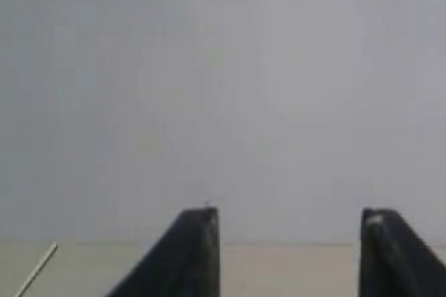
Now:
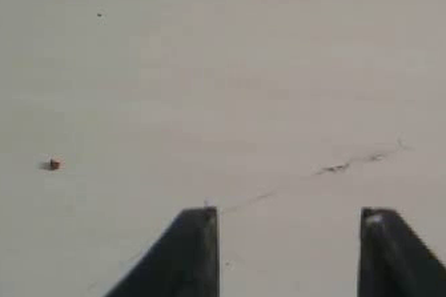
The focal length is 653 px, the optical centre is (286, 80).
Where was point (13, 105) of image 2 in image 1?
out of view
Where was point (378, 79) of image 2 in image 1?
out of view
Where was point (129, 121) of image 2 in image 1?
out of view
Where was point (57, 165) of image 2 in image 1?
out of view
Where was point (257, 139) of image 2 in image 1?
out of view
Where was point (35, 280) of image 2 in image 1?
out of view
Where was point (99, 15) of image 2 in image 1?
out of view
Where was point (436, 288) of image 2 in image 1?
on the gripper
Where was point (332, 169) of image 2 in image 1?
out of view
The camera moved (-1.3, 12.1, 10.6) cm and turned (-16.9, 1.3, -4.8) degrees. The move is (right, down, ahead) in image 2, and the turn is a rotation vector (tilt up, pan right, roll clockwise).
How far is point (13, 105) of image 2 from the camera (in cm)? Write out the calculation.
Same point in image 1: out of view, so can't triangulate
Estimated depth ≈ 42.4 cm
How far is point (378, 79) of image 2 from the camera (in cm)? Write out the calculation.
Same point in image 1: out of view, so can't triangulate
Estimated depth ≈ 46.2 cm
